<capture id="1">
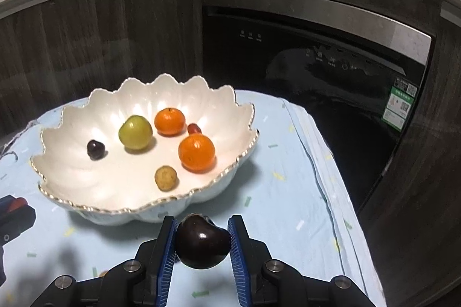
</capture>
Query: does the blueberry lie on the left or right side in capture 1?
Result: left
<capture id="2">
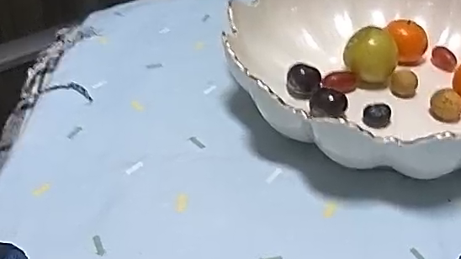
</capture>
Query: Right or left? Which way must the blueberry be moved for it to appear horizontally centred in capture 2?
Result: left
